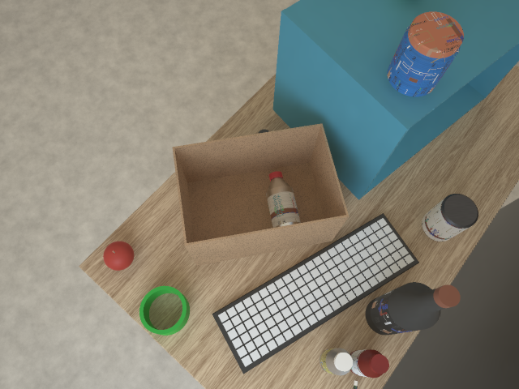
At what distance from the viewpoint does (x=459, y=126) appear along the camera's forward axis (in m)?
1.01

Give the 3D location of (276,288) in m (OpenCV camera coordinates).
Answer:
(0.036, 0.196, 0.843)

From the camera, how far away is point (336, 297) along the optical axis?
0.84m

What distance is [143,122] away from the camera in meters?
1.88

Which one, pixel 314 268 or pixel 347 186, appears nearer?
pixel 314 268

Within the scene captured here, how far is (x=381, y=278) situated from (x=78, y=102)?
1659 mm

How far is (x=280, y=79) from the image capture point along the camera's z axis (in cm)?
89.3

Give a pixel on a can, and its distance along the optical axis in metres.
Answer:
(450, 217), 0.806 metres

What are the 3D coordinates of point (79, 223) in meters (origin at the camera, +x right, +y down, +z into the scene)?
(-0.755, 0.120, 1.698)

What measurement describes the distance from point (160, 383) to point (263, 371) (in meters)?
0.85

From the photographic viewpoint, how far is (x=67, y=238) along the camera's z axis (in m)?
1.67

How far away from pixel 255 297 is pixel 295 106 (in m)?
0.42

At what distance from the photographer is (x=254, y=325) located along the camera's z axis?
2.664 ft

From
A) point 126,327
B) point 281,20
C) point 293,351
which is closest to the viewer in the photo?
point 281,20

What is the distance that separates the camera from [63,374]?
148.4 centimetres

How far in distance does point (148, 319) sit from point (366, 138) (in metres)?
0.56

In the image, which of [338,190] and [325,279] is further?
[325,279]

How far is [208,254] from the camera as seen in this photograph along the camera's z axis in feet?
2.62
